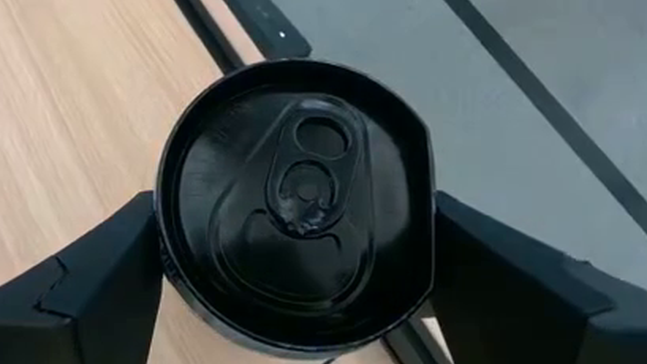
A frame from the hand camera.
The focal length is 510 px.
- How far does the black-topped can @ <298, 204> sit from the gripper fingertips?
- 0.8 inches
